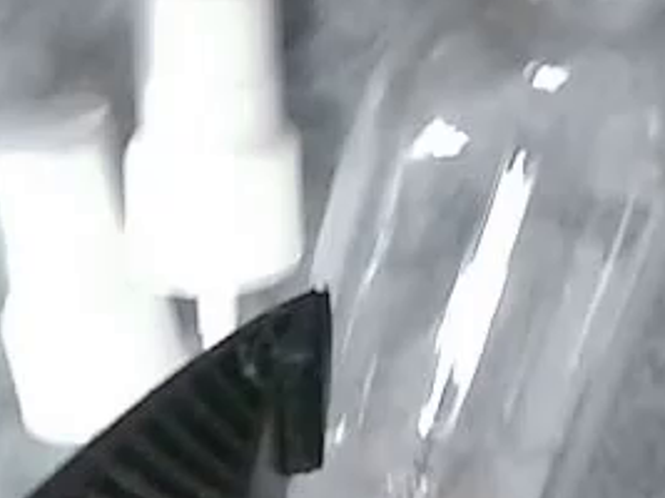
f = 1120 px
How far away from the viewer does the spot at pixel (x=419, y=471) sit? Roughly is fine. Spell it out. one hundred eighty-six millimetres
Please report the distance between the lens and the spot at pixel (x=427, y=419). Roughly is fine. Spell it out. one hundred eighty-one millimetres
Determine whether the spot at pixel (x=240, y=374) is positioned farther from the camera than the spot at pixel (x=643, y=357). no
